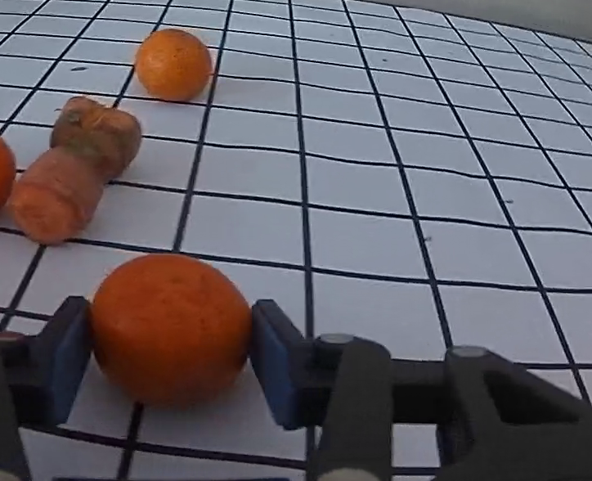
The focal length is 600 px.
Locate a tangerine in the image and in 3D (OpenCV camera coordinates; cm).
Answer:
[171,329], at (-2.5, 1.9, 12.4)

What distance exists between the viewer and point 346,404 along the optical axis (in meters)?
0.081

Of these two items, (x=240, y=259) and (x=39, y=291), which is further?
(x=240, y=259)

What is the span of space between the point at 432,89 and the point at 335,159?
126 millimetres

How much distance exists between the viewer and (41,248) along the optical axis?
207 mm

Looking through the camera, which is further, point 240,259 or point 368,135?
point 368,135

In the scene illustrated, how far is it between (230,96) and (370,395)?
267 millimetres

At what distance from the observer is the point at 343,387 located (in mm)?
86

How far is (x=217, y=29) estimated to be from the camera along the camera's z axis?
0.412 m

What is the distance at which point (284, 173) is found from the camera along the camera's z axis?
0.892 ft

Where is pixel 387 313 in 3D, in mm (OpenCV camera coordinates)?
(32, 25, 211)

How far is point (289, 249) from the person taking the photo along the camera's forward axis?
0.231 metres

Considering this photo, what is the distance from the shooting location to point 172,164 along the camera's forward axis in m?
0.265

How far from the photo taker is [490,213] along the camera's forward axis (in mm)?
272

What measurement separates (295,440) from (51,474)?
0.215 ft

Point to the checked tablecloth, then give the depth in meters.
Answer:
[473,144], 0.324 meters

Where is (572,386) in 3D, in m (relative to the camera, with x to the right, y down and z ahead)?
(0.098, 0.052, 0.195)

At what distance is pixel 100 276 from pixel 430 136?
0.197m

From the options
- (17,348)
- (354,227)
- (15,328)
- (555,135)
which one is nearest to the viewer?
(17,348)
